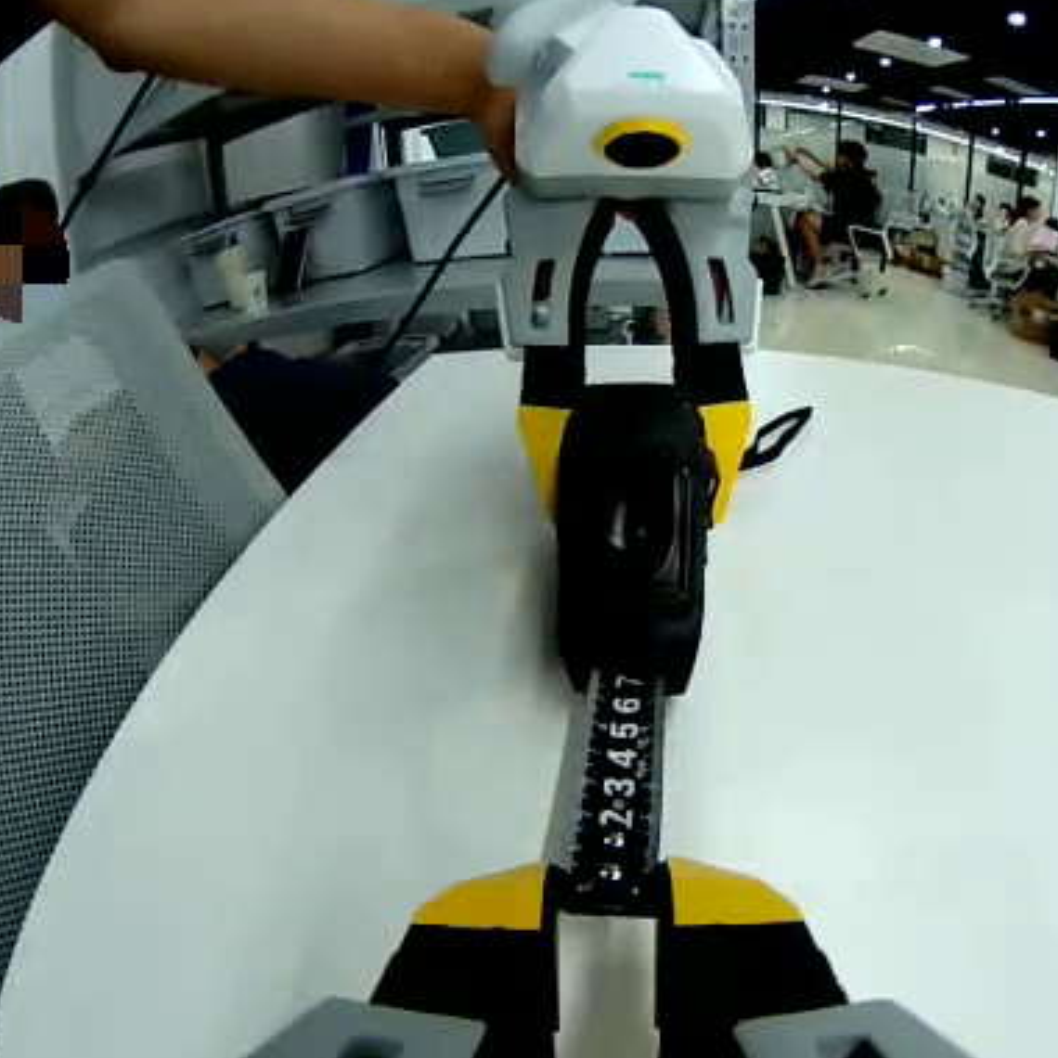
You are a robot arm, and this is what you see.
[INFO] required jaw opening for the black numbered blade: 2.0 centimeters
